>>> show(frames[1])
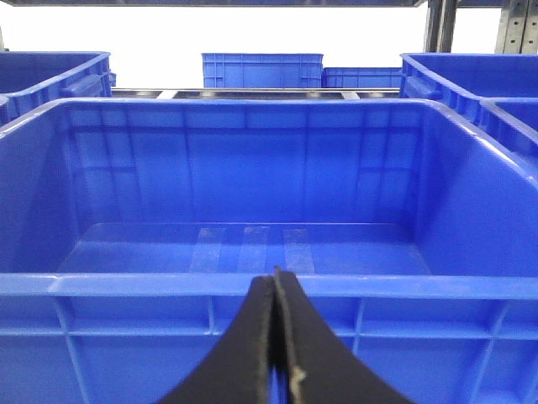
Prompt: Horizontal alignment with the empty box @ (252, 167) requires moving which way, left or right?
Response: left

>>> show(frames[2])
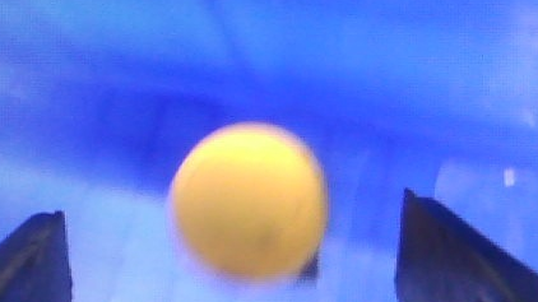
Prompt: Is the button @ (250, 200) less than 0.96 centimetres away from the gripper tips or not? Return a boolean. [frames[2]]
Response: false

